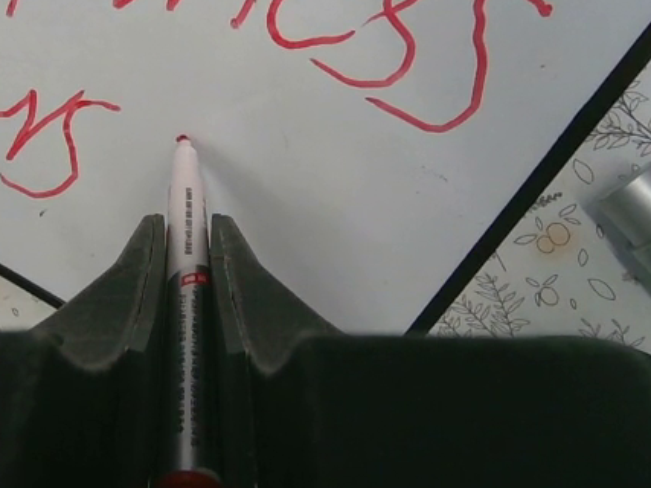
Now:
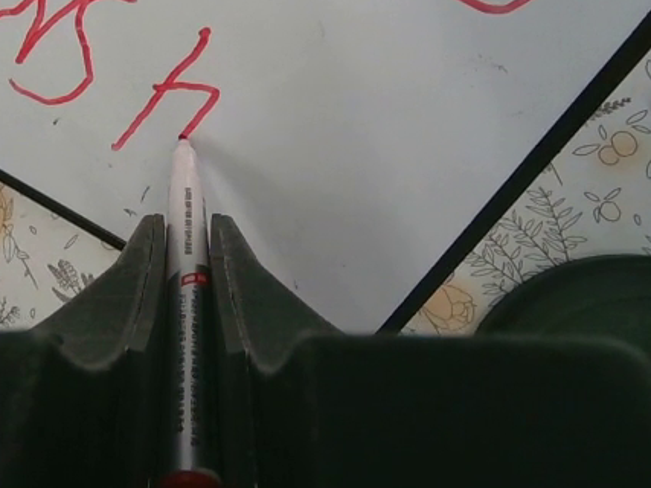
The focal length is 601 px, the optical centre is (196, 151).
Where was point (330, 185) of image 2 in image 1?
[295, 276]
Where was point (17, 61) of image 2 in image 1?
[7, 158]
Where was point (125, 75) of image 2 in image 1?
[108, 174]
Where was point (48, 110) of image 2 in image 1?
[34, 203]
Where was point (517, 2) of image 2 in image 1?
[452, 123]
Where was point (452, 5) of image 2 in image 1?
[397, 123]
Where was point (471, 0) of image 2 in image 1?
[414, 120]
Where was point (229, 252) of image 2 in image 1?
on the gripper
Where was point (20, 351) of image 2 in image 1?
on the gripper
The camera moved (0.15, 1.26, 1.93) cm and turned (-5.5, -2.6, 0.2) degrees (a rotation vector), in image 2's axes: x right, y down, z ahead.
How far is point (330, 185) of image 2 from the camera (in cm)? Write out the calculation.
Same point in image 1: (295, 276)
Lens distortion: small
Without the rotation = (295, 276) rotated by (5.5, 2.6, -0.2) degrees = (322, 217)
Shift in y = 217 - 185 = 32 px
Pixels from centre = 217 - 151 = 66 px
Depth = (focal length * move down - pixels from centre * move ahead) / shift = (601 * 1.26 - 66 * 1.93) / 32 = (757.26 - 127.38) / 32 = 629.88 / 32 = 19.7 cm
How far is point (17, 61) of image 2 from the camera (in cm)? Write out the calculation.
Same point in image 1: (7, 158)
Lens distortion: small
Without the rotation = (7, 158) rotated by (5.5, 2.6, -0.2) degrees = (36, 101)
Shift in y = 101 - 61 = 40 px
Pixels from centre = 101 - 151 = -50 px
Depth = (focal length * move down - pixels from centre * move ahead) / shift = (601 * 1.26 - (-50) * 1.93) / 40 = (757.26 - (-96.5)) / 40 = 853.76 / 40 = 21.3 cm
